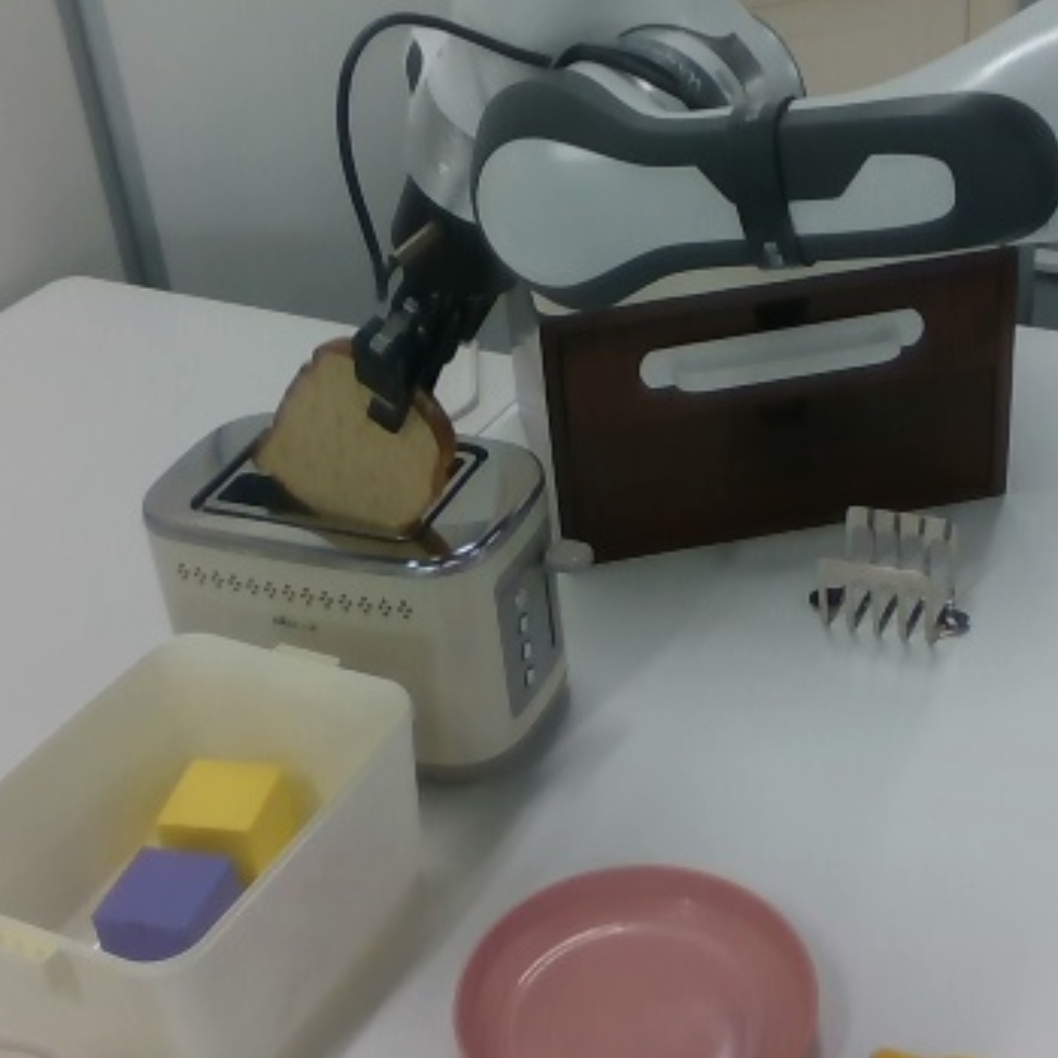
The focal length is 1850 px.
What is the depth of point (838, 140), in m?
0.703
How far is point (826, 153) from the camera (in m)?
0.706
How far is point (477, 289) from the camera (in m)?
0.962
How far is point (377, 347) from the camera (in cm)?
96.8
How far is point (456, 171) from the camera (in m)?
0.901
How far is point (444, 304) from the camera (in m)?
0.987
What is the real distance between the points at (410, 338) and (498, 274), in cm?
8.4
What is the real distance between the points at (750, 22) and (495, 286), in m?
0.206
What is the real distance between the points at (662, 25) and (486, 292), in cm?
19.5
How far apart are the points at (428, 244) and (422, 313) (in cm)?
4.2
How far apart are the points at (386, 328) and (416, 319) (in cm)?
1.7
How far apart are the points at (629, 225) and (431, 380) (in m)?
0.337
